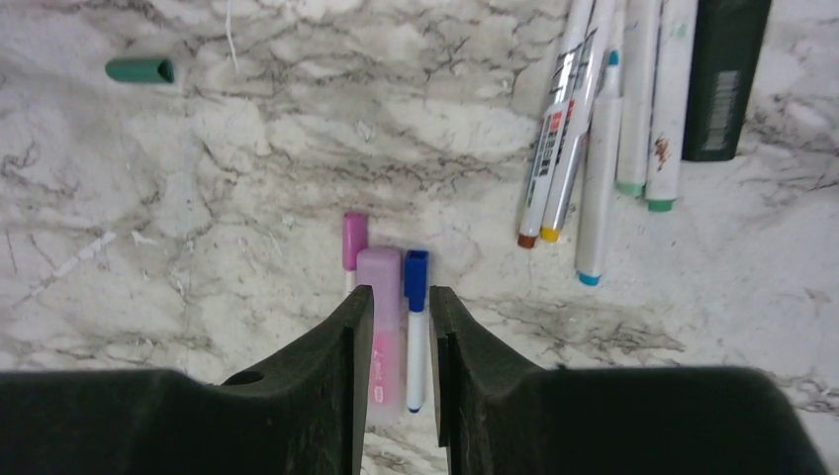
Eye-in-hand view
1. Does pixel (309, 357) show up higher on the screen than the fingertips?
No.
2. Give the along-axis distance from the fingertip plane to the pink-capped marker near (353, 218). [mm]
About 74 mm, forward only.
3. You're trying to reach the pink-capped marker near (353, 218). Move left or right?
It's left for the pink-capped marker near (353, 218).
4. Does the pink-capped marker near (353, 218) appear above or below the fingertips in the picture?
In the picture, the pink-capped marker near (353, 218) is above the fingertips.
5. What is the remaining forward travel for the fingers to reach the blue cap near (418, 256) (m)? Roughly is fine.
About 0.06 m along the axis.
